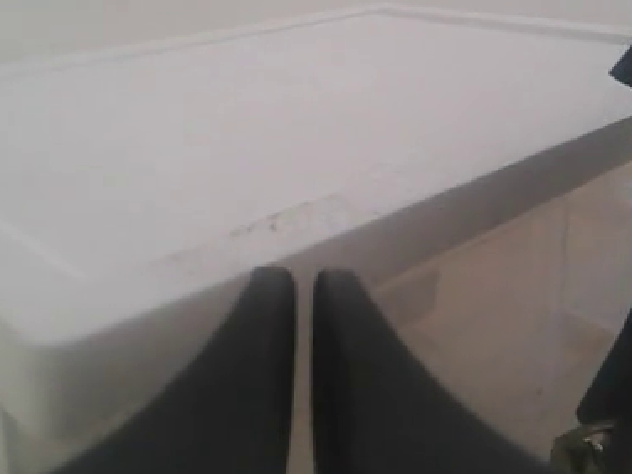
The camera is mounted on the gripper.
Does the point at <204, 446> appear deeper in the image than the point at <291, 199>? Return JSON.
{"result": false}
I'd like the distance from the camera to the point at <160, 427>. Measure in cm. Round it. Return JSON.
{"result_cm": 8}
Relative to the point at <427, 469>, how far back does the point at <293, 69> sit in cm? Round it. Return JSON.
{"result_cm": 33}
